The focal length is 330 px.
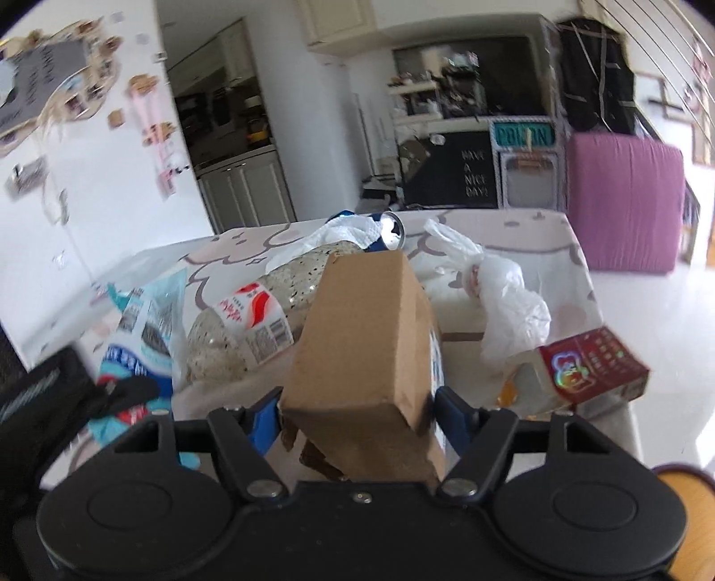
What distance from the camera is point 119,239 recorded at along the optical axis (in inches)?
35.01

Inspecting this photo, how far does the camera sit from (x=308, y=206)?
7.464ft

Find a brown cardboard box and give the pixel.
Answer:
(367, 349)

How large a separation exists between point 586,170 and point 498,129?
53.8cm

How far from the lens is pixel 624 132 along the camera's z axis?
116.9 cm

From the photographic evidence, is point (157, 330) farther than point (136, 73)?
No

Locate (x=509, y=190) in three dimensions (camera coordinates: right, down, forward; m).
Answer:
(0.833, -0.689, 1.708)

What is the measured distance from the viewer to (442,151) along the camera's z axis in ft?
5.926

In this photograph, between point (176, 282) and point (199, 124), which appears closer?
point (176, 282)

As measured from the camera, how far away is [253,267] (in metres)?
0.508

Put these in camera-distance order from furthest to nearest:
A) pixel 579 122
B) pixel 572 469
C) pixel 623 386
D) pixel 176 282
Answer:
pixel 579 122
pixel 176 282
pixel 623 386
pixel 572 469

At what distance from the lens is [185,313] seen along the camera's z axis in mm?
426

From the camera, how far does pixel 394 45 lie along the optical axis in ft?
5.752

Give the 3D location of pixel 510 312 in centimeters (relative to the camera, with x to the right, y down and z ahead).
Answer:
(9.9, 0.2, 21.1)

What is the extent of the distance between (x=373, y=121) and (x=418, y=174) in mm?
624

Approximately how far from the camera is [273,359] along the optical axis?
0.955 ft

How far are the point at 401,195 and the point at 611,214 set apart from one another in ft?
4.393

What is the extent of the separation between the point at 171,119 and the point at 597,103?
199.2 centimetres
